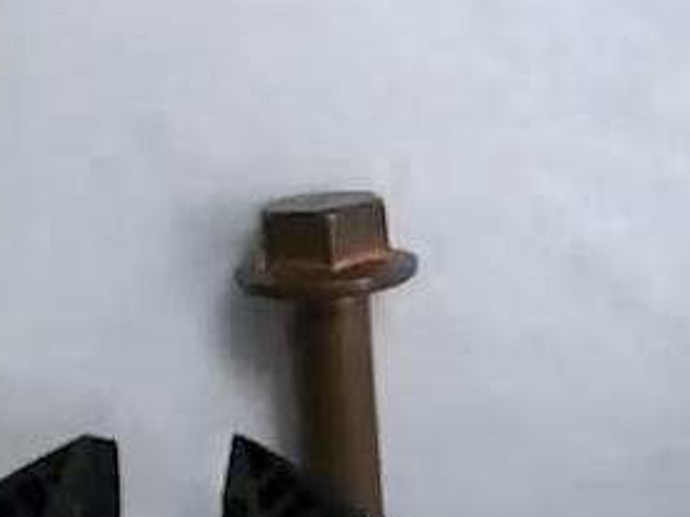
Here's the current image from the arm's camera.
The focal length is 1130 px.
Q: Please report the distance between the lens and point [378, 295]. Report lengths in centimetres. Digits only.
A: 14.9
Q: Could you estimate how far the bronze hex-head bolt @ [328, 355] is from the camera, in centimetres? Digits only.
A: 13.6
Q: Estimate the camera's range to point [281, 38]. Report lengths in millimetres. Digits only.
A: 145
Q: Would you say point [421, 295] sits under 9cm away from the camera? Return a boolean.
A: false
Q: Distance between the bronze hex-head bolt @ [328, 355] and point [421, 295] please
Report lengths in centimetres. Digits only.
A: 1.9
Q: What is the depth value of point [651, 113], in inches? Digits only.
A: 6.1
